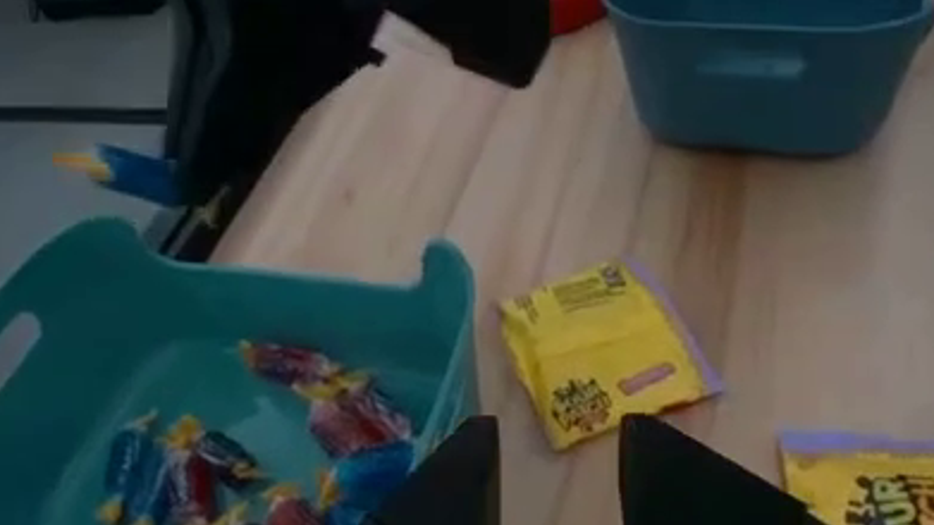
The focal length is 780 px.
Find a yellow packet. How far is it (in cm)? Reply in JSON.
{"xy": [605, 347], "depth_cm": 32.0}
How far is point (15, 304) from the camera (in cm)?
31.5
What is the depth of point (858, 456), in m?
0.270
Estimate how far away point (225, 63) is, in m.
0.225
